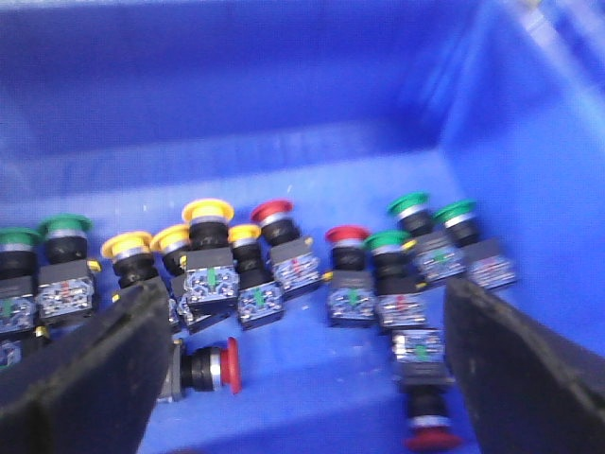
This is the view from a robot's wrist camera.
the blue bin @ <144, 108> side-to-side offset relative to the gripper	12 cm to the left
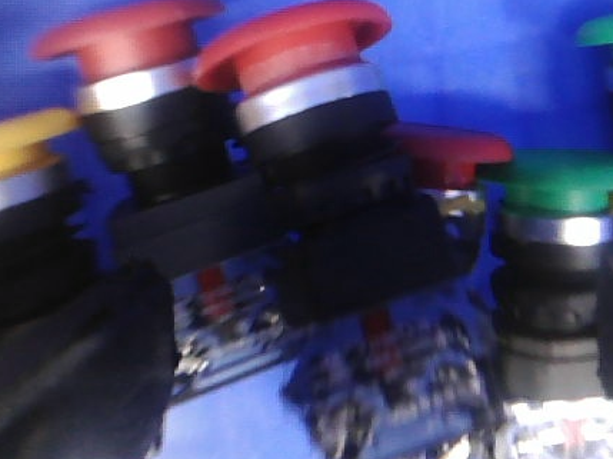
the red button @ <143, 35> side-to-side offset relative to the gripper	4 cm to the left
